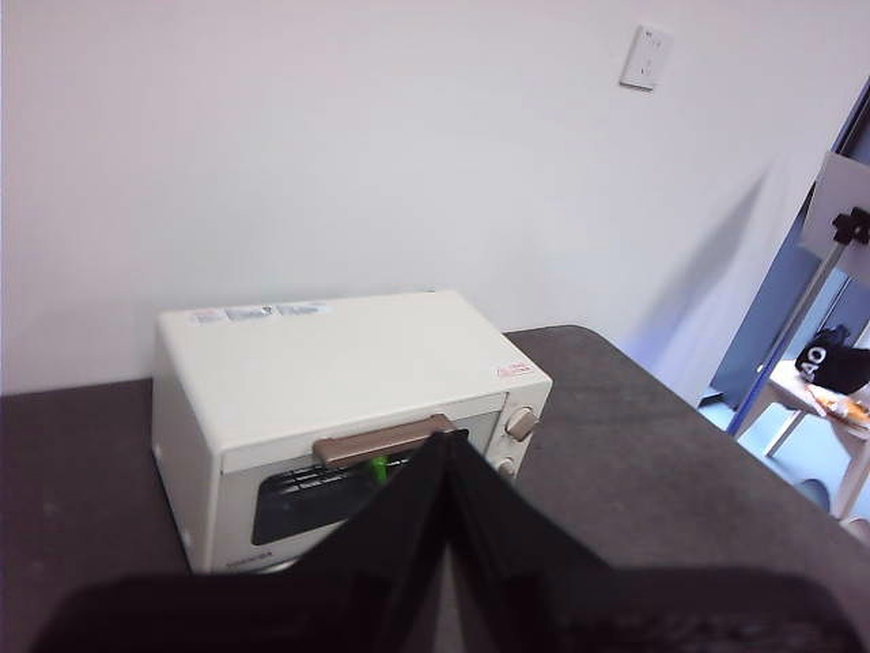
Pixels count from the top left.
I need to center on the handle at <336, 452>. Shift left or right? Easy: left.
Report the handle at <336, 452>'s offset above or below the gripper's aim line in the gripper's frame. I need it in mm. You'd move 207 mm down.
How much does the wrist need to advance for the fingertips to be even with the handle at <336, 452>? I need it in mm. Approx. 340 mm.
